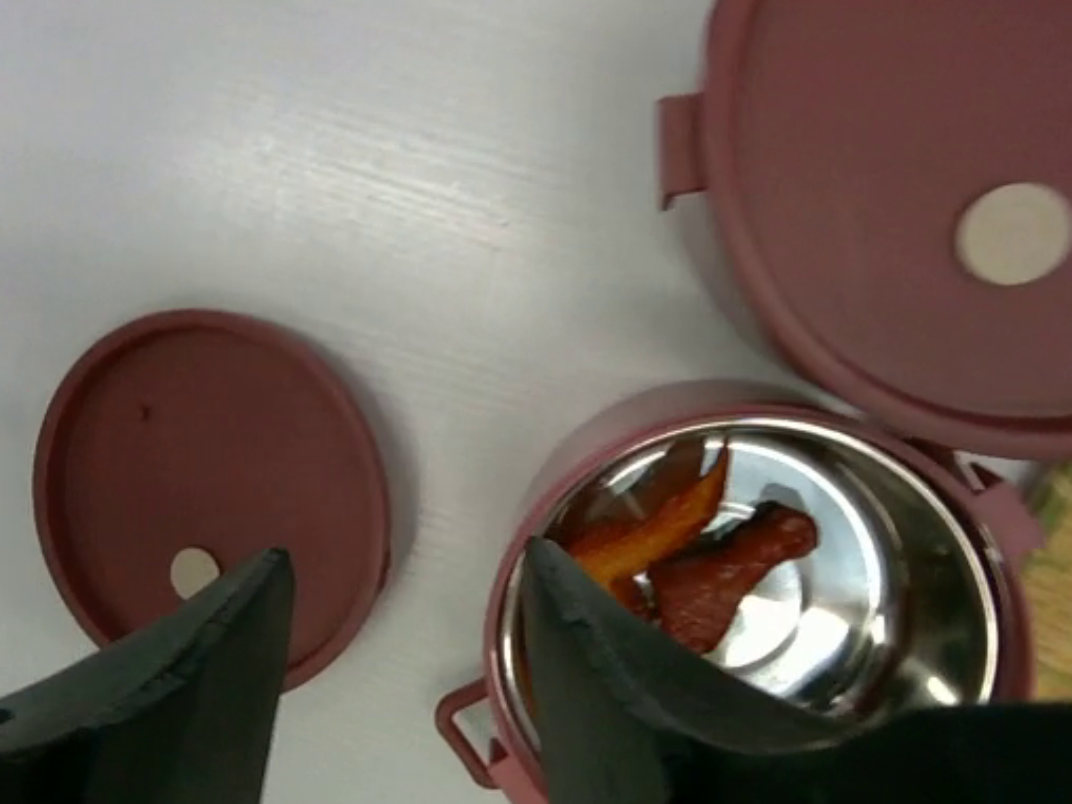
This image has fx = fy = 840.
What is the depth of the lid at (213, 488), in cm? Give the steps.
True size ~ 13.8 cm
Edge pixels: (39, 448), (388, 530)
Size in the image = sqrt((388 - 39)**2 + (530 - 448)**2) = 359 px
Distance from the camera = focal length * true size / size in the image = 840 * 13.8 / 359 = 32.3 cm
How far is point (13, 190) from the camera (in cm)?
30.8
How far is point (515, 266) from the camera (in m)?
0.280
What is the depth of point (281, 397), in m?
0.302
